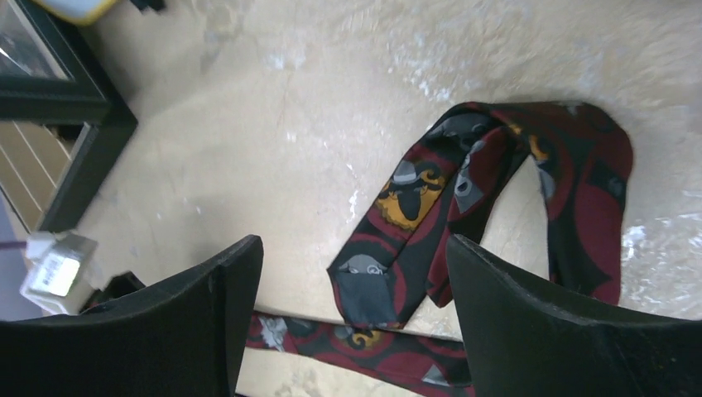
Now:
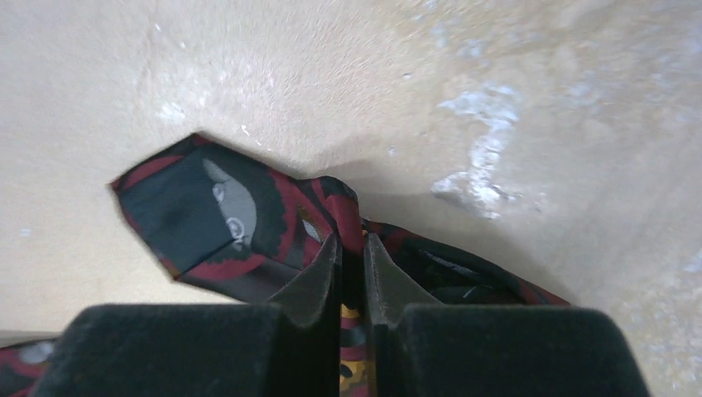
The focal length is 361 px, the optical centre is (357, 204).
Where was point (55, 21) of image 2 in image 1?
[245, 95]
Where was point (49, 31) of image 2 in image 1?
[242, 100]
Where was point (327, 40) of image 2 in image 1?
[366, 95]
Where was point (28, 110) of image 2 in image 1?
[230, 138]
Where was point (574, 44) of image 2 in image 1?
[506, 87]
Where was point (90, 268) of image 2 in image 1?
[247, 224]
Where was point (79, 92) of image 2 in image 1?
[251, 128]
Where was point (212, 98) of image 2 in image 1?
[310, 128]
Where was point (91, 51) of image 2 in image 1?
[258, 108]
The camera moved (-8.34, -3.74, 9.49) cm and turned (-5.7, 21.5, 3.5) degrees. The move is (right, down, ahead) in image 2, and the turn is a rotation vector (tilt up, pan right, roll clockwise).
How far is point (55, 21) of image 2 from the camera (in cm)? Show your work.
Match in image 1: (245, 95)
Lens distortion: small
Without the rotation = (245, 95) rotated by (5.7, -21.5, -3.5) degrees = (47, 37)
Shift in y = 37 − 21 = 16 px
Pixels from centre = 37 − 204 = -167 px
Depth = (focal length × move down − pixels from centre × move ahead) / shift = (361 × (-3.74) − (-167) × 9.49) / 16 = (-1350.14 − (-1584.83)) / 16 = 234.69 / 16 = 14.7 cm
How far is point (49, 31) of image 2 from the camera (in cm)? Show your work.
Match in image 1: (242, 100)
Lens distortion: small
Without the rotation = (242, 100) rotated by (5.7, -21.5, -3.5) degrees = (44, 43)
Shift in y = 43 − 31 = 12 px
Pixels from centre = 43 − 204 = -161 px
Depth = (focal length × move down − pixels from centre × move ahead) / shift = (361 × (-3.74) − (-161) × 9.49) / 12 = (-1350.14 − (-1527.89)) / 12 = 177.75 / 12 = 14.8 cm
